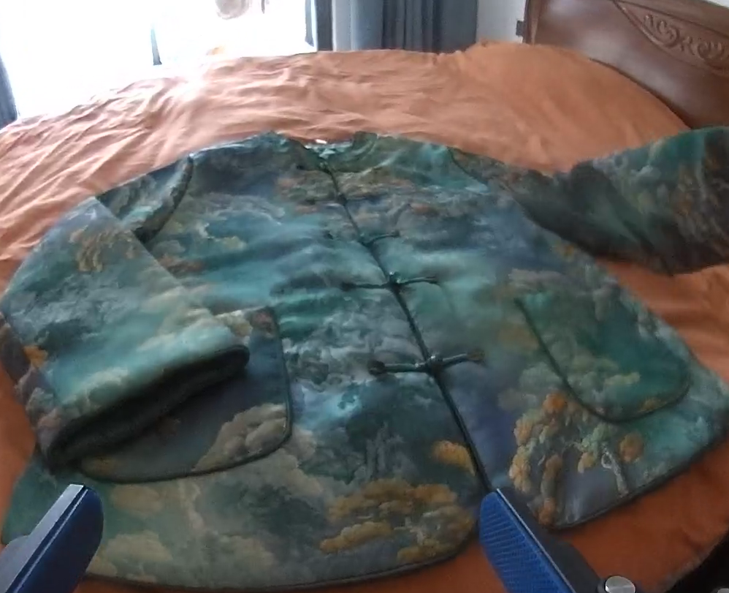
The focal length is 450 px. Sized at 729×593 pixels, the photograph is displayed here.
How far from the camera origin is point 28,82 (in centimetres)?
218.6

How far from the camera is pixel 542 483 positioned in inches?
9.28

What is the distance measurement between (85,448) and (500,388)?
265mm

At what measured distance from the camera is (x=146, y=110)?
36.18 inches

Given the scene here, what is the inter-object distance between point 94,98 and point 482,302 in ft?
4.303

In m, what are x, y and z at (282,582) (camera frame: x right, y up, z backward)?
(-0.035, -0.133, -0.179)

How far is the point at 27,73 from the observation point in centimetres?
215.3

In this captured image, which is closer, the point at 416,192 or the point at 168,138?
the point at 416,192

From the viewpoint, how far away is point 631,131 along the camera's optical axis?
3.304 feet

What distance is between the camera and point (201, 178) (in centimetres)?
52.3

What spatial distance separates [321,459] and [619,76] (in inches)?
66.44

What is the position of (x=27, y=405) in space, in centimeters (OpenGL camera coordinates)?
(-21.5, -6.4, -22.5)

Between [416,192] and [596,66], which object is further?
[596,66]

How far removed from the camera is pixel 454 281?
38.1 cm

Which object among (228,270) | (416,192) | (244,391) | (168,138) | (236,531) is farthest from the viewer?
(168,138)

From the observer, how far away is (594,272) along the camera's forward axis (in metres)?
0.437

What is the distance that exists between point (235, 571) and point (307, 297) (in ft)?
0.645

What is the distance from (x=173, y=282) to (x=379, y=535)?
0.787ft

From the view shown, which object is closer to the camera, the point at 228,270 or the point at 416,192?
the point at 228,270

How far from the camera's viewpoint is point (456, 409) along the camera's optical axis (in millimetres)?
271

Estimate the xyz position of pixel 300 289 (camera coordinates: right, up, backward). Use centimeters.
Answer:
(-4.7, 0.5, -33.5)

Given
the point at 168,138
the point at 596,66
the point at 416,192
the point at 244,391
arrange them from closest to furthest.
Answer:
the point at 244,391
the point at 416,192
the point at 168,138
the point at 596,66

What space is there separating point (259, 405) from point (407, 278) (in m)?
0.174
